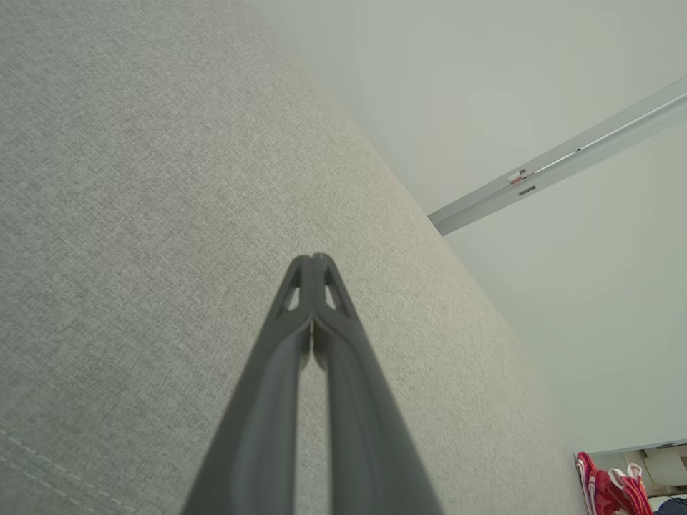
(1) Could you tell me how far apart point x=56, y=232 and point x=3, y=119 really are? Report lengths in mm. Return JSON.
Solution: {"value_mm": 58}
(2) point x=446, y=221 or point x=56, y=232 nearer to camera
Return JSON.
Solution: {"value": "point x=56, y=232"}
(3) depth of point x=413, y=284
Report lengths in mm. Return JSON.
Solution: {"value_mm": 361}
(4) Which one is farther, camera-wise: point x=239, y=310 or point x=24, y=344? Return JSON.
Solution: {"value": "point x=239, y=310"}
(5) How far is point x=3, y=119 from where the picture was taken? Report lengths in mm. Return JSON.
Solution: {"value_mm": 131}
